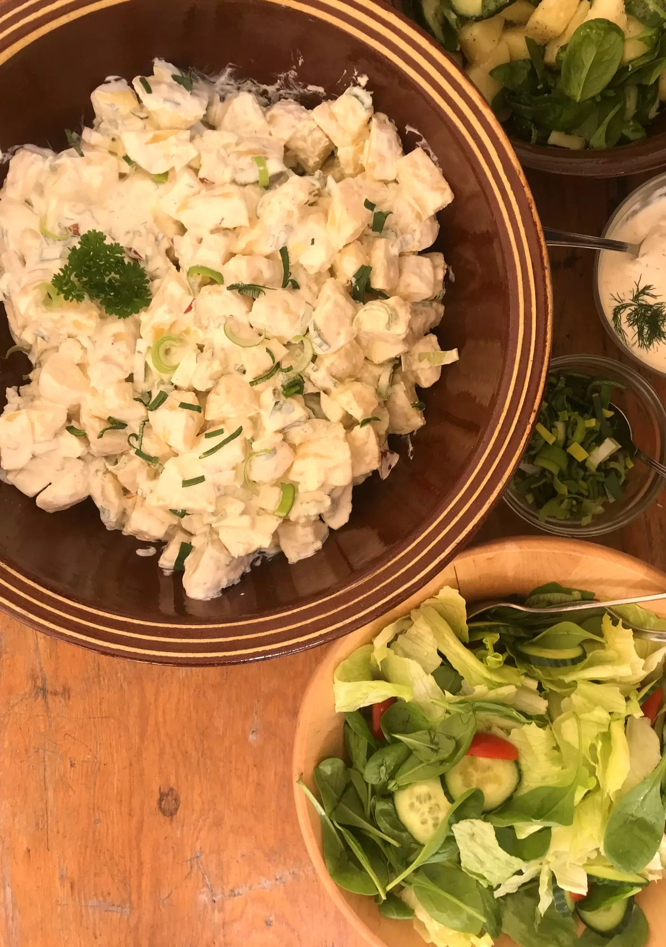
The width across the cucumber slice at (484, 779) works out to 0.043m.
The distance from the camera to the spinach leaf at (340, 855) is 0.619m.
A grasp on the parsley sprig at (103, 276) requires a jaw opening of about 0.048m.
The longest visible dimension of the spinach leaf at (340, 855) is 0.074m.
